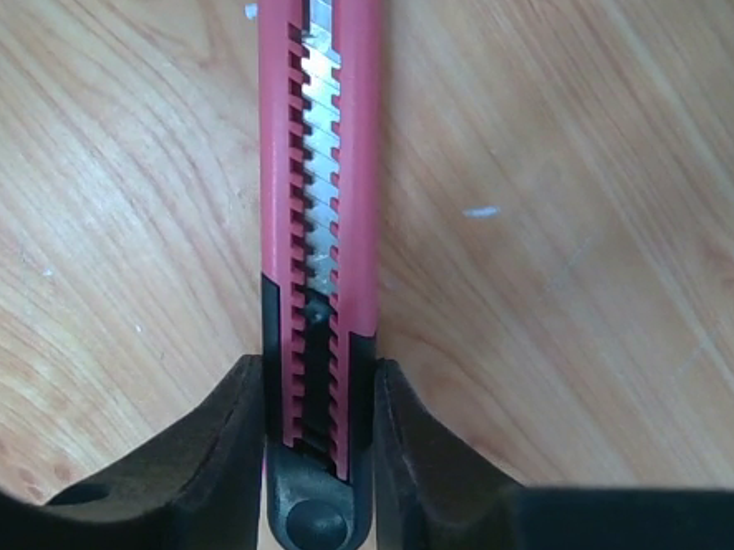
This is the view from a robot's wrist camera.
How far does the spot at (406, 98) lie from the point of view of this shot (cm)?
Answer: about 13.6 centimetres
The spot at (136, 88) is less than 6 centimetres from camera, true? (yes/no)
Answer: no
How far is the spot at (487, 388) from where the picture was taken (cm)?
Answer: about 15.2 centimetres
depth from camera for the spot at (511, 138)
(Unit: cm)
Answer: about 13.7 centimetres
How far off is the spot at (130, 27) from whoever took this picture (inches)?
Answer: about 5.4 inches
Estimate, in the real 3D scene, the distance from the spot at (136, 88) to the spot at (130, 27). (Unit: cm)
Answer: about 1.3 centimetres
